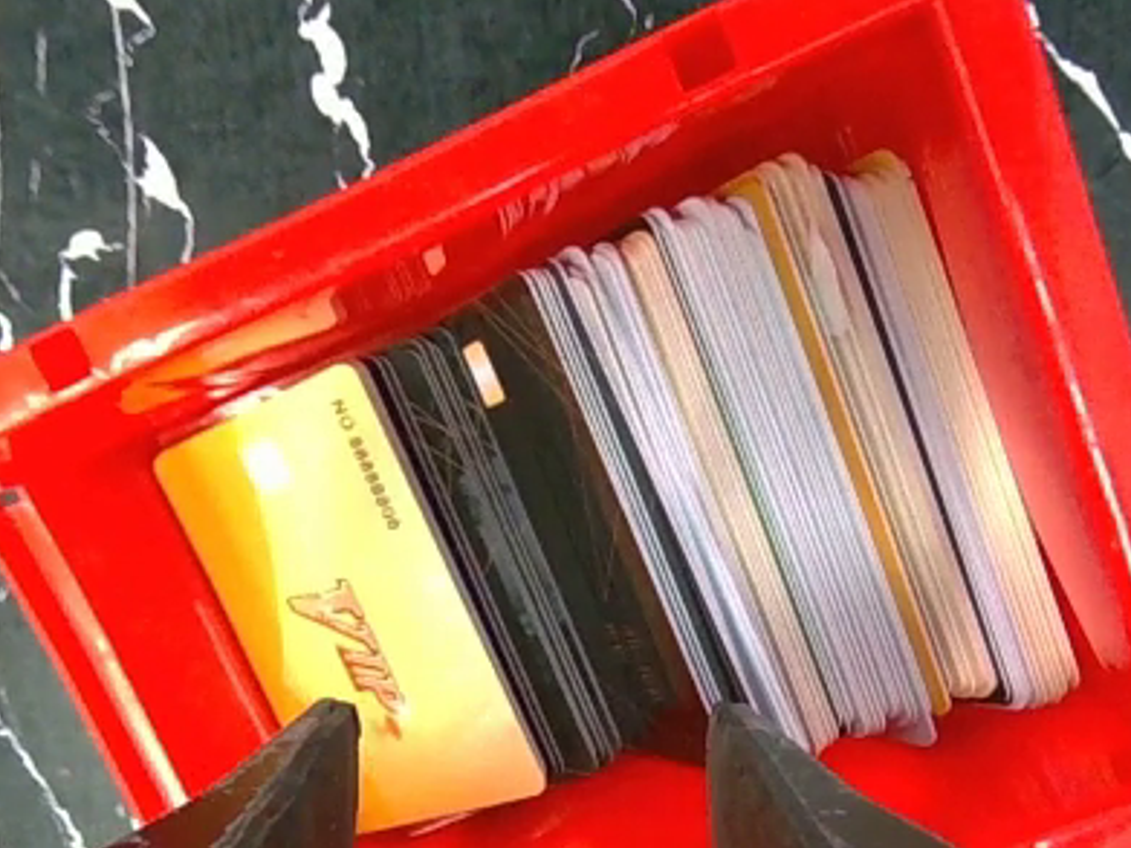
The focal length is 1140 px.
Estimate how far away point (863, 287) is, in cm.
16.3
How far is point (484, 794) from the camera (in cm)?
21.4
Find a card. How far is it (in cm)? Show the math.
Position in the image: (348, 606)
Edge pixels: (251, 407), (453, 811)
Span in pixels = sqrt((453 - 251)^2 + (811 - 407)^2) = 452 px
Actual span: about 8.5 cm
Distance = focal length * actual span / span in pixels = 1140 * 8.5 / 452 = 21.4 cm
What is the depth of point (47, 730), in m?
0.249
